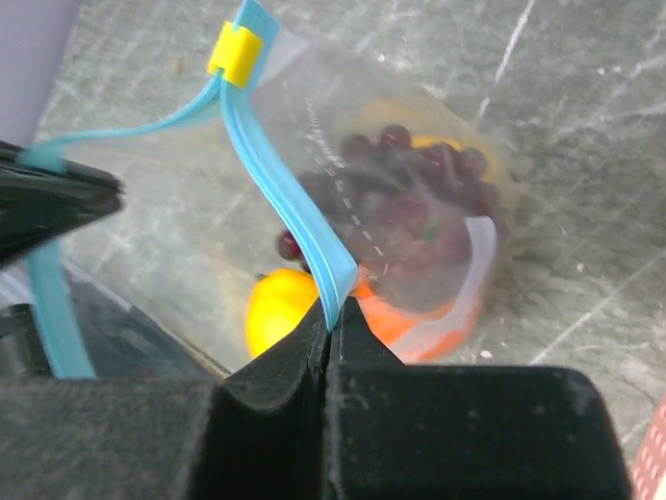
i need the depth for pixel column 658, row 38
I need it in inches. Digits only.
12
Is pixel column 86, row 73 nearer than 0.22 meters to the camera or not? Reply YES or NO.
NO
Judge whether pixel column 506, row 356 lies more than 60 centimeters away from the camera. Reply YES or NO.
NO
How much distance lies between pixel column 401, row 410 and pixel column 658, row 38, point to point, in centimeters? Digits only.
39
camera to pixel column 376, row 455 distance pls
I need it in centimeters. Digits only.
3
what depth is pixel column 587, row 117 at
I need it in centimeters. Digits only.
32
